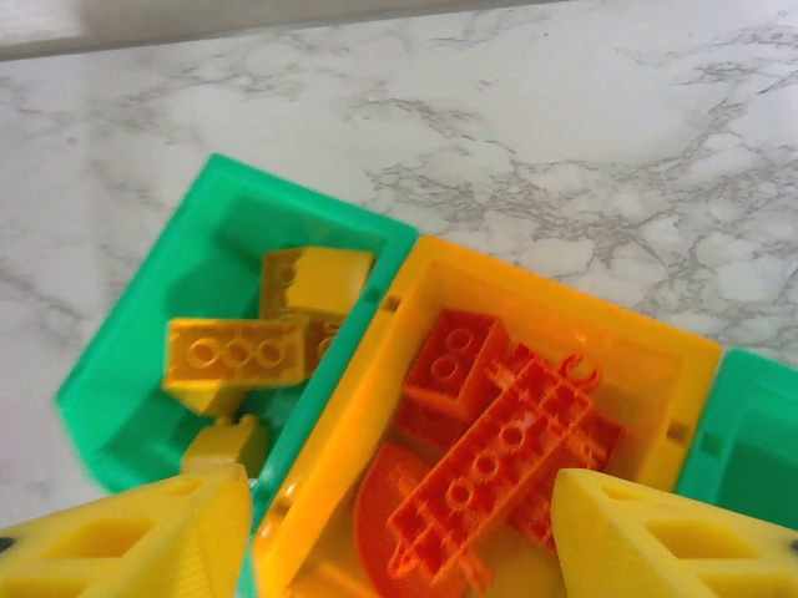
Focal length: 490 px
Relative to my fingertips, how far to the side is the orange lego seen at (447, 380)? Reply in plain English. -> I'd say 2.0 cm right.
my fingertips and the yellow-orange bin seen at (657, 368): how far apart? Reply in plain English. -> About 13.1 cm straight-line.
Teleop check — nudging the hand 18 cm forward, would it still be short of the orange lego seen at (447, 380)? -> Nope.
